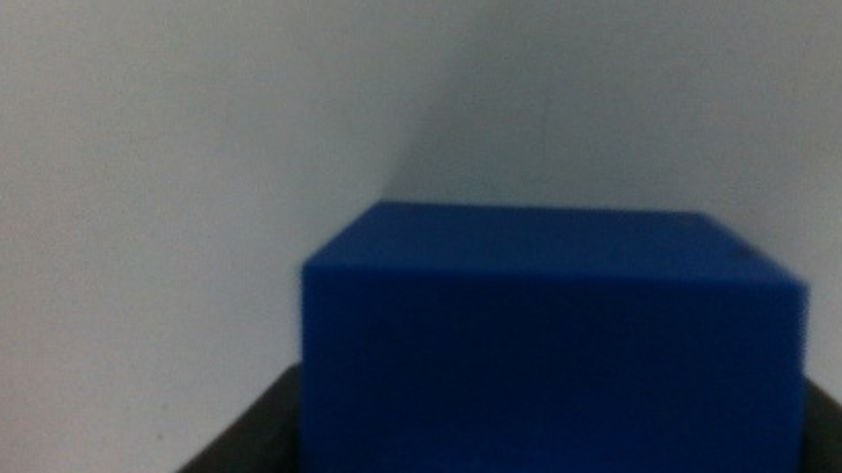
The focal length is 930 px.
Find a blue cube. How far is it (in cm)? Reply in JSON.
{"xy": [554, 350], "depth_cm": 9.7}
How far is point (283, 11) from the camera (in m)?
0.139
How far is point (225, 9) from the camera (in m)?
0.139
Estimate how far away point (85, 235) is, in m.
0.142
